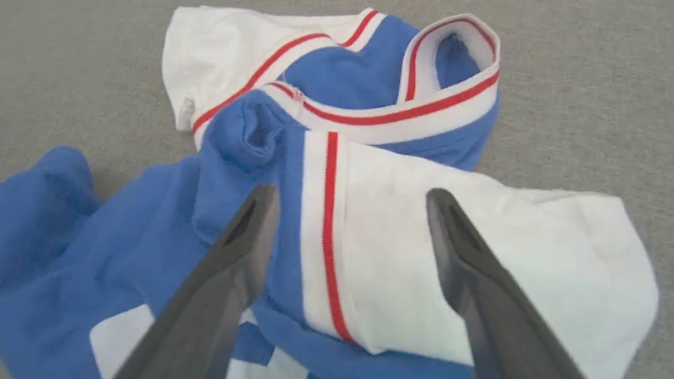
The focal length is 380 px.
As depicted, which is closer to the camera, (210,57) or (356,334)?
(356,334)

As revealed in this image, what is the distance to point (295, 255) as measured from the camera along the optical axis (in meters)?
0.147

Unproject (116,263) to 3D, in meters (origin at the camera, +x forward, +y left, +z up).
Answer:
(0.165, 0.095, -0.032)

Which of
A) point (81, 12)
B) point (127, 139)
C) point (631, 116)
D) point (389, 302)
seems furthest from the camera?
point (81, 12)

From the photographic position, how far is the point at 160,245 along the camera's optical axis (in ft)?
0.518

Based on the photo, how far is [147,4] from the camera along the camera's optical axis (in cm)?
32.1

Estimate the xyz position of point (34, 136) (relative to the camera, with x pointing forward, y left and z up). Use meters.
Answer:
(0.273, 0.223, 0.039)

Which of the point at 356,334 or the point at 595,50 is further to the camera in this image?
the point at 595,50

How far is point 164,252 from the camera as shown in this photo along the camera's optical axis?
157mm

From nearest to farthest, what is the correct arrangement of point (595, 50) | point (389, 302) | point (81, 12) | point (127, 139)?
point (389, 302), point (595, 50), point (127, 139), point (81, 12)

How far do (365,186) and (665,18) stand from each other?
0.759 feet

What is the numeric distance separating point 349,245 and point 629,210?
133mm

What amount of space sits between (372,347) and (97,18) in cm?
36.4

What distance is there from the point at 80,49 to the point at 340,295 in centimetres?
31.8

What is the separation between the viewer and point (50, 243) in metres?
0.182

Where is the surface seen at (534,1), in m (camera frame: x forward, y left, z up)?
(0.247, -0.135, 0.128)

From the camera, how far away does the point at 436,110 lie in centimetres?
17.1

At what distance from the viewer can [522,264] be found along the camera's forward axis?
5.26 inches

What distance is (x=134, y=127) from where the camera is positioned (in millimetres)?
254

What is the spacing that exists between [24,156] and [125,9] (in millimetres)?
154

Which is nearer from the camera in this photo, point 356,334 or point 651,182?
point 356,334

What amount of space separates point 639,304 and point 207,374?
0.140 metres

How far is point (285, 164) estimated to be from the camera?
0.518 feet
